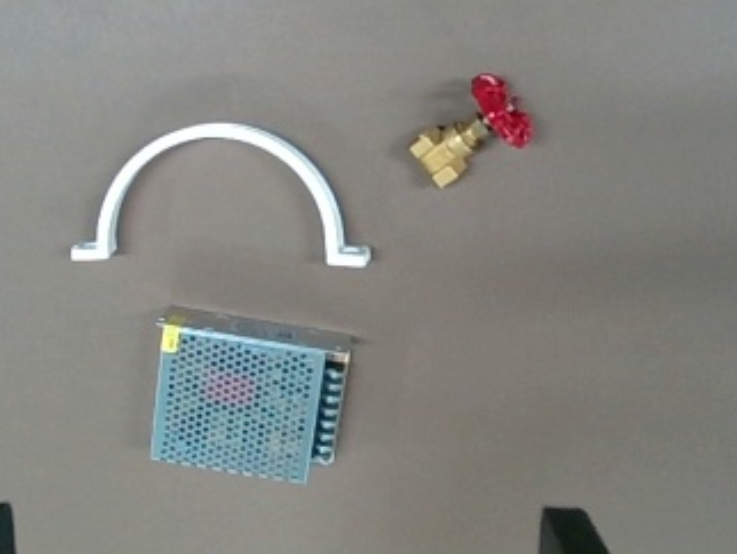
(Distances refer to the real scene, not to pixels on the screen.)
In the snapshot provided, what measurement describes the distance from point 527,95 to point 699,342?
20.8cm

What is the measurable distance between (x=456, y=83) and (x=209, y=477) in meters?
0.332

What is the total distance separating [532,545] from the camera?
0.663 m

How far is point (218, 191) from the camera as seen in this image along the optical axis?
596 mm

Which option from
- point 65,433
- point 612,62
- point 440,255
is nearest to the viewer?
point 612,62

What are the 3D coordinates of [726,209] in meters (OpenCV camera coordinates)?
(0.236, -0.045, 0.593)

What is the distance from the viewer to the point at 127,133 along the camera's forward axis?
0.586m

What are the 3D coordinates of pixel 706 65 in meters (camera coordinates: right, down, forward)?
(0.216, -0.136, 0.568)

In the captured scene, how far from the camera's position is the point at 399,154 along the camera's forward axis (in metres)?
0.587

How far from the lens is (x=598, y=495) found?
2.135 ft

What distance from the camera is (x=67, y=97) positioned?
22.83 inches

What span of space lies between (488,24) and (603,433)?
0.295 m

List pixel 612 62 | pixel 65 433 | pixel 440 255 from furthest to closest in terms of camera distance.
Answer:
pixel 65 433
pixel 440 255
pixel 612 62

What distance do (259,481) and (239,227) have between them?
0.190 metres

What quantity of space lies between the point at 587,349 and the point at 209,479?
286mm

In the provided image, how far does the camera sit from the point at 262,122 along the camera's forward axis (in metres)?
0.583

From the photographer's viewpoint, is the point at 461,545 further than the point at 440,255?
Yes

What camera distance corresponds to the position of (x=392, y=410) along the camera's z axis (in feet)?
2.088

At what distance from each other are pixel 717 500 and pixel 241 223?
39.0cm

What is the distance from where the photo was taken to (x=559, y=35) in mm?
564

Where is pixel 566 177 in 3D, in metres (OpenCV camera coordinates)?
(0.130, -0.066, 0.589)

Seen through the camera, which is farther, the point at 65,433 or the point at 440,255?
the point at 65,433

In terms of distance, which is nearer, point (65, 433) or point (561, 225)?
point (561, 225)
